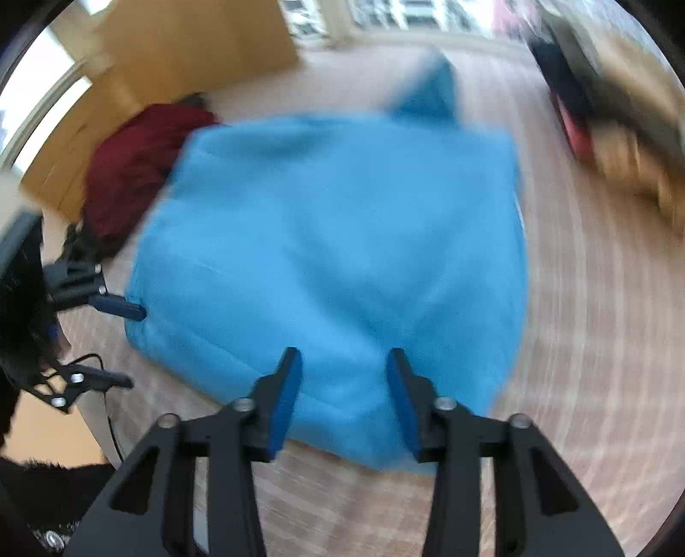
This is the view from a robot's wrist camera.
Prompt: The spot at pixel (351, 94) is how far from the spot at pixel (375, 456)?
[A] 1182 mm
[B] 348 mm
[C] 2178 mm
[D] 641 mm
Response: B

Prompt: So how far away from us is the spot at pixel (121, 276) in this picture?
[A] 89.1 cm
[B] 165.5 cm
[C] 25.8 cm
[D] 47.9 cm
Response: C

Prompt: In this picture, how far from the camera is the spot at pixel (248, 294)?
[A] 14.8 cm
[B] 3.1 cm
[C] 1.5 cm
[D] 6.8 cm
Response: A

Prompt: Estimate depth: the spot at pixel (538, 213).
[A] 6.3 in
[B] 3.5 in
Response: A

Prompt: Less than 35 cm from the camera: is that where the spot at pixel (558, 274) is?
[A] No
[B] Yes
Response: B

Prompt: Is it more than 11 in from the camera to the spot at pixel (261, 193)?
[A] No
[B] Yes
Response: A

